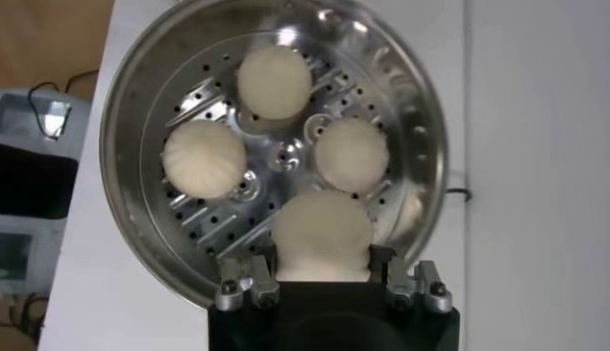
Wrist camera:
* **the surface at x=581, y=23 depth value:** 37.8cm
* **extra camera distance the surface at x=589, y=83 compared to the surface at x=133, y=199:** 8.8cm
* **depth diff the surface at x=441, y=25 - the surface at x=387, y=293:** 42.7cm
* **depth to the surface at x=247, y=116:** 33.8cm
* **the surface at x=441, y=25–the surface at x=387, y=293 distance:** 58.4cm
* **Euclidean the surface at x=589, y=83–the surface at x=581, y=23:** 8.0cm
